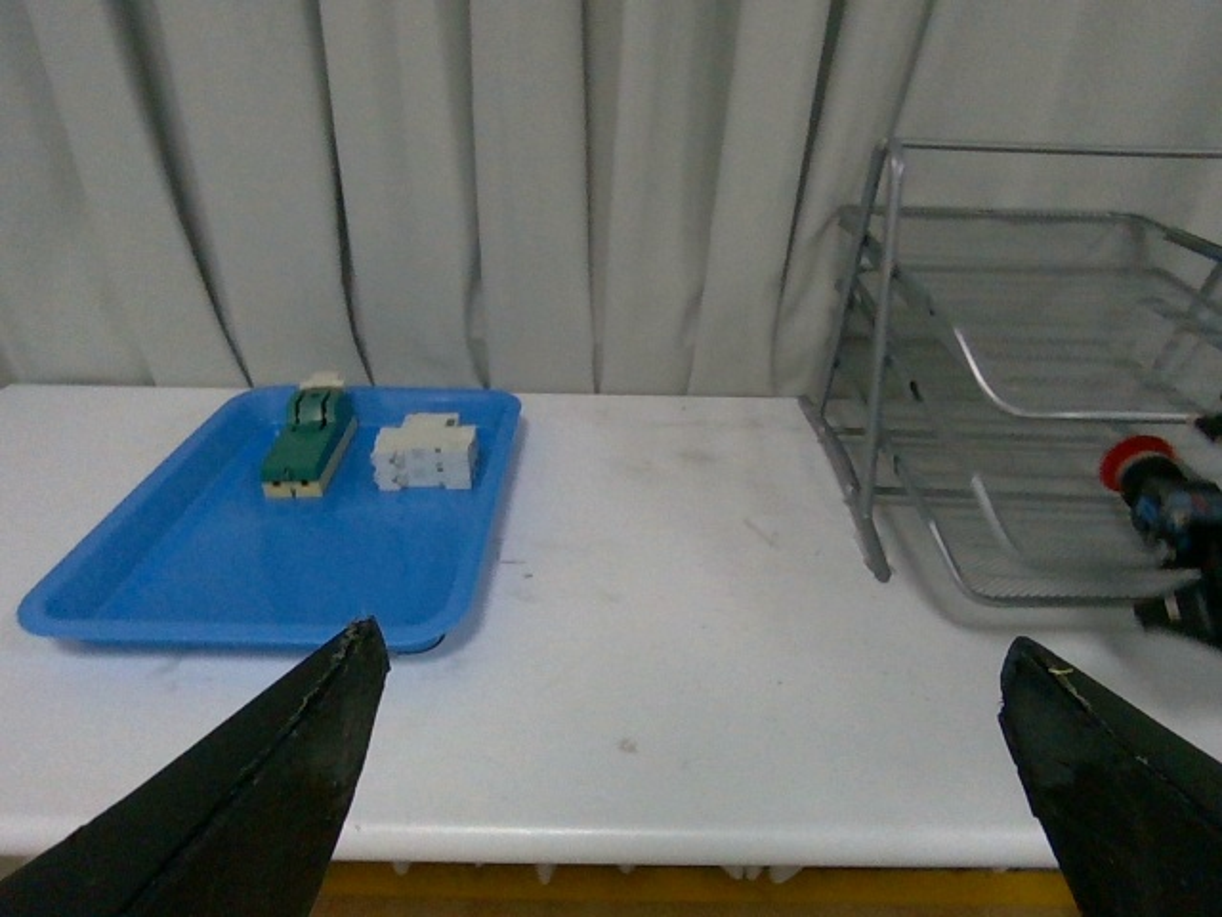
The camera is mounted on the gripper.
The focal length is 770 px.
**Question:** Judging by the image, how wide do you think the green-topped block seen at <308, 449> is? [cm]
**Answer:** 5.1 cm

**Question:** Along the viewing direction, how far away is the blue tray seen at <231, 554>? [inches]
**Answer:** 21.3 in

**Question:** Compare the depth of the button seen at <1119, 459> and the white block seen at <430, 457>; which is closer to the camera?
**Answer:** the button

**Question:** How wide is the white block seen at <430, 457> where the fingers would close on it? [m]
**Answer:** 0.079 m

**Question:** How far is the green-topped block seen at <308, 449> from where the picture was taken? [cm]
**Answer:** 60.3 cm

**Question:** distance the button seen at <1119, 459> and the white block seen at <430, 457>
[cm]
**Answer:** 46.2 cm

